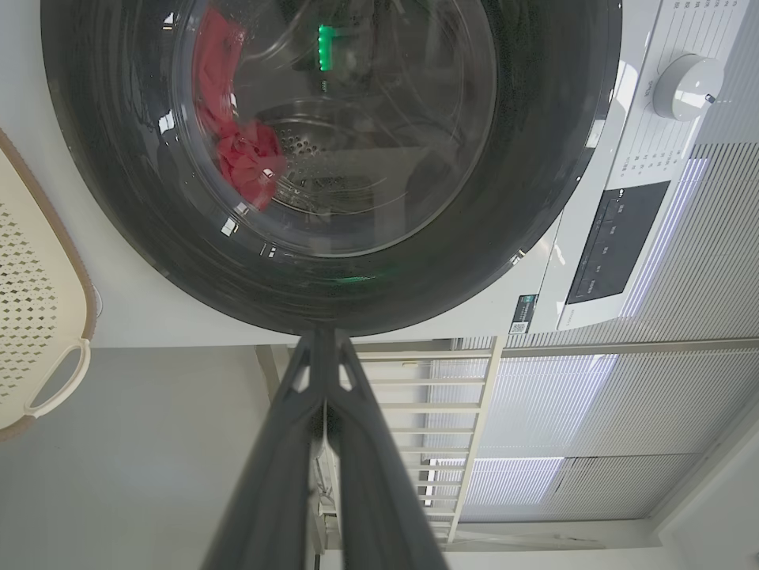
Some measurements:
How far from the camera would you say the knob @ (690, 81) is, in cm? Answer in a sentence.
The distance from the camera to the knob @ (690, 81) is 32.9 cm.
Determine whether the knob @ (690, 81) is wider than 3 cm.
Yes
